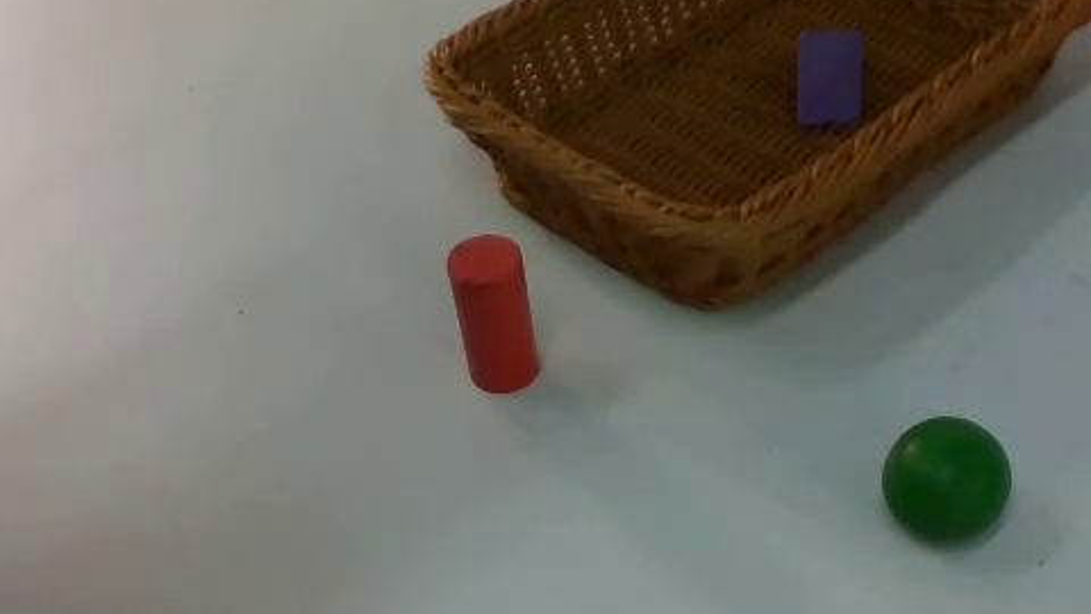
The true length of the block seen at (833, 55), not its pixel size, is 0.043 m.
